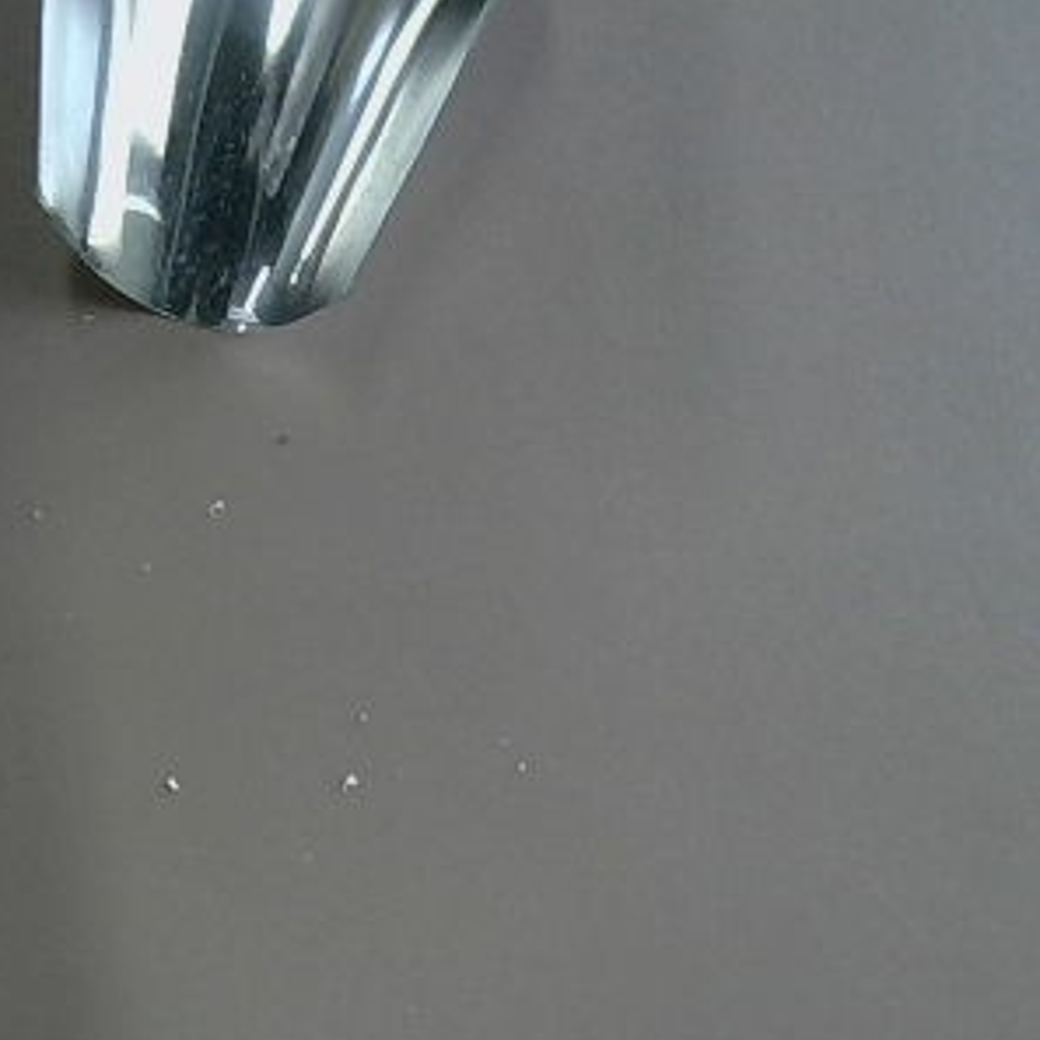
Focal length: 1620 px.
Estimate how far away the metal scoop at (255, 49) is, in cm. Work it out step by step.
True size ≈ 8.7 cm
Opposite edges: (38, 45), (466, 54)
Size in the image = sqrt((466 - 38)^2 + (54 - 45)^2) = 428 px
Distance from the camera = focal length * true size / size in the image = 1620 * 8.7 / 428 = 32.9 cm
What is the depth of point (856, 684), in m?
0.358
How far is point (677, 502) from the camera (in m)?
0.357
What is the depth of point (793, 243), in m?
0.355
